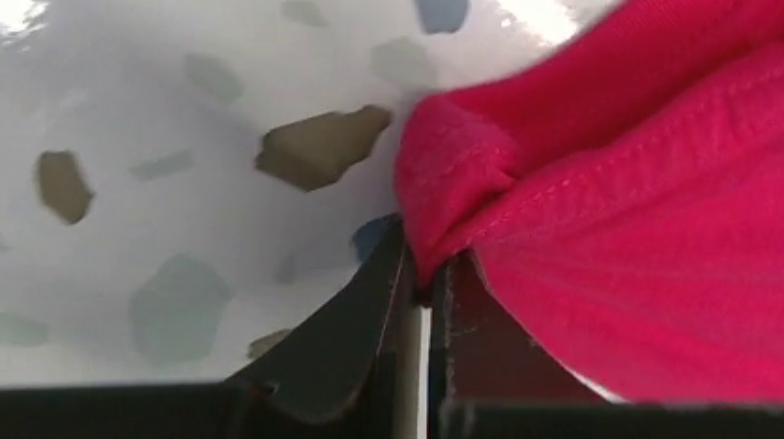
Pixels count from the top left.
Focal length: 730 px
Does reaching the fabric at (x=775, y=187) mean moving the hand left or right?
right
How far forward must the end effector still travel before its fingertips draw level with the fabric in centimeters? Leave out the unit.
2.1
